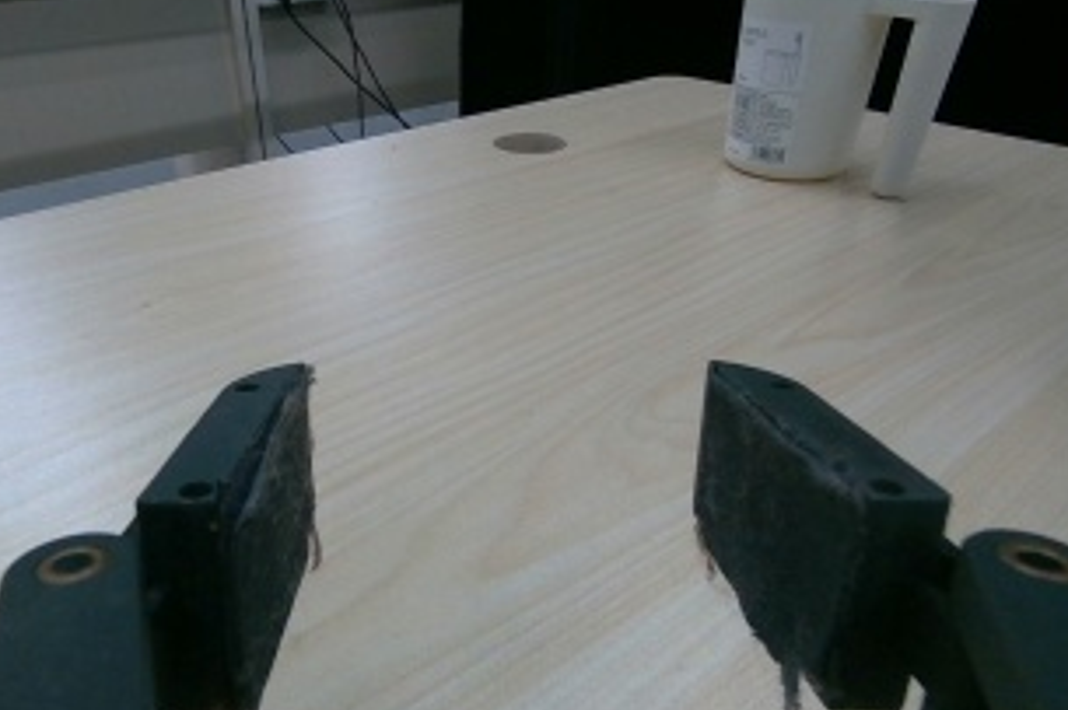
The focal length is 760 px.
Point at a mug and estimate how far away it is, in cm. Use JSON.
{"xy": [803, 78], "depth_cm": 39.3}
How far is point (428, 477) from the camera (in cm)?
21.6
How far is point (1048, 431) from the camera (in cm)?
23.1
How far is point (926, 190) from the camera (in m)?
0.409
